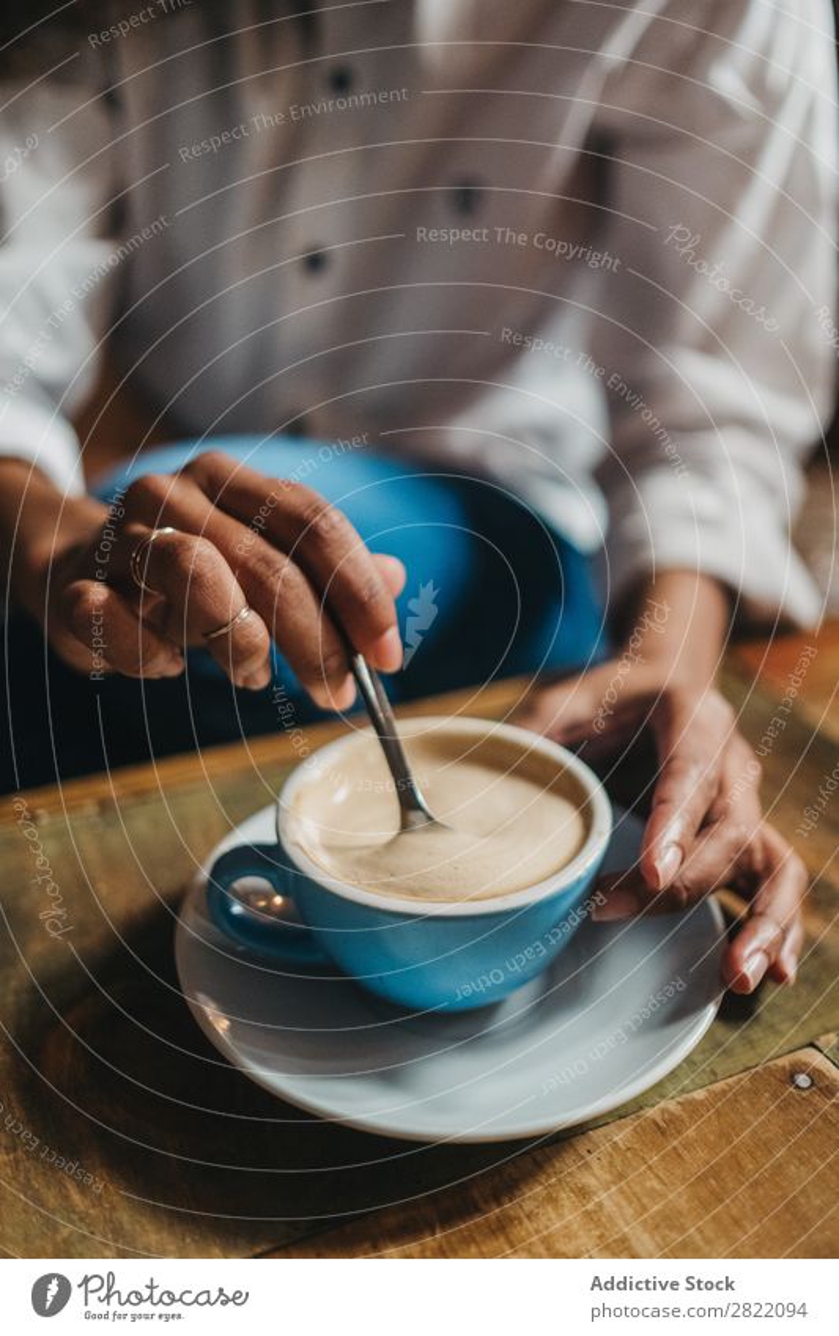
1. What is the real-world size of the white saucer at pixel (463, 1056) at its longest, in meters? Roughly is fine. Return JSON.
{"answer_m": 0.14}
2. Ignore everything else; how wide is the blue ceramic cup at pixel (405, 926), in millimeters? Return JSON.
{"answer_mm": 108}
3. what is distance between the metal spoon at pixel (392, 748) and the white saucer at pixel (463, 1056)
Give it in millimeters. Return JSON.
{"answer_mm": 100}
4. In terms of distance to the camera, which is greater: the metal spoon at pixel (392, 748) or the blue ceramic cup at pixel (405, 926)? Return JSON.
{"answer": "metal spoon"}
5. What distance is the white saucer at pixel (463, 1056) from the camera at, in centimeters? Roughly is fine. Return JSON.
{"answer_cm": 40}
